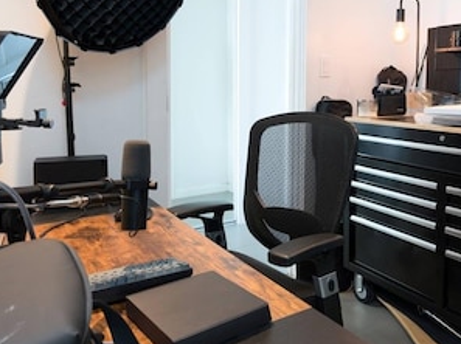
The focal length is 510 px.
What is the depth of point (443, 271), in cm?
189.1
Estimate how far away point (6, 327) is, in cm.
55.9
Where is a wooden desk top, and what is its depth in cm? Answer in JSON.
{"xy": [163, 244], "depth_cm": 118.4}
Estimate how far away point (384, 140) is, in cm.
211.4
